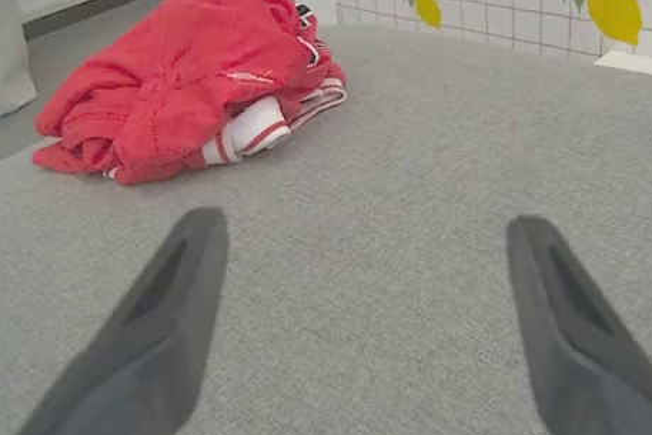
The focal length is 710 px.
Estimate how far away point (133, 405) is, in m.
0.076
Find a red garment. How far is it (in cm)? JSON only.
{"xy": [223, 50], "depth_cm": 40.7}
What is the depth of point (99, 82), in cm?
44.1
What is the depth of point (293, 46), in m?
0.402
